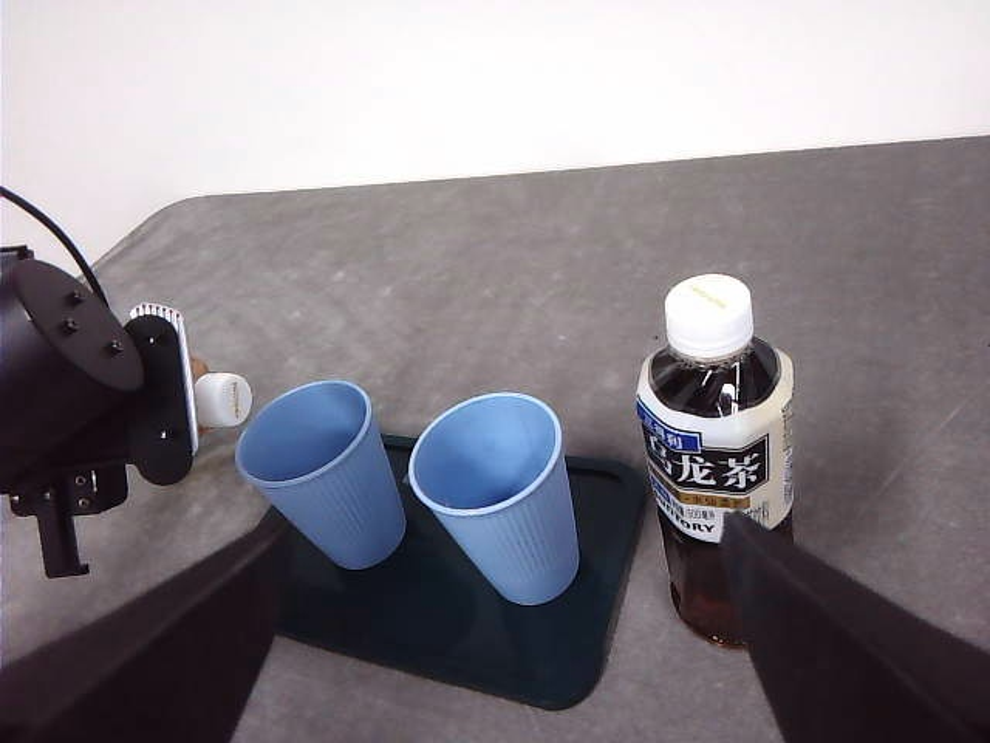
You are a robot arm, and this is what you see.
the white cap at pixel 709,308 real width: 1 inch
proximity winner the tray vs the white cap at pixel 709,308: the white cap
